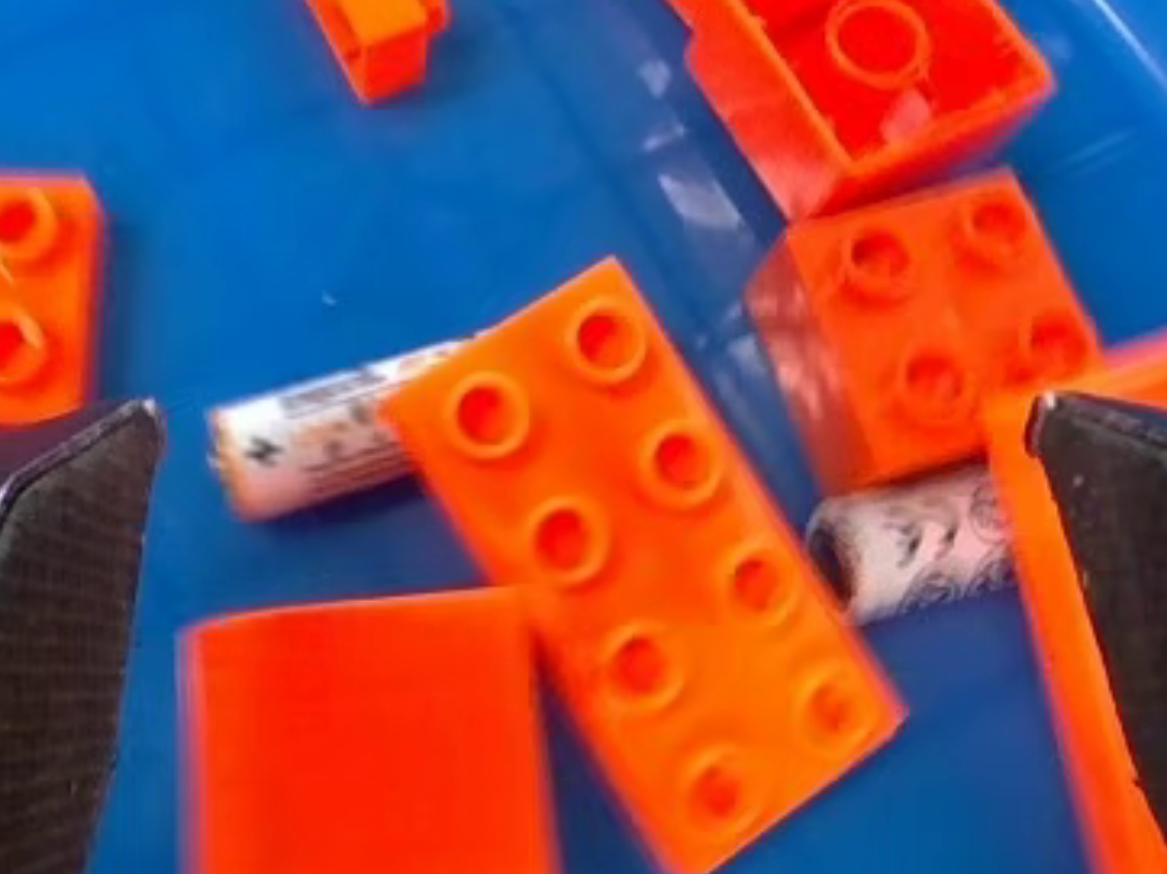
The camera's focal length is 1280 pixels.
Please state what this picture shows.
The picture shows several orange toy building bricks and two partly covered, pale cylindrical objects resembling batteries on a blue surface, with dark gripper jaws at the left and right edges.
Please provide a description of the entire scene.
A number of orange toy bricks lie scattered over a shiny blue surface, some with their studs facing upwards and one showing its hollow underside. Two whitish cylinders that look like batteries are partly hidden beneath the bricks. The dark jaws of a gripper extend into view from both sides.
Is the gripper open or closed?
The gripper is open.
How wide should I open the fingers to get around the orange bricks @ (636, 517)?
About 2.9 centimetres
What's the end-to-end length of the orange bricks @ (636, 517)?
About 5.7 centimetres
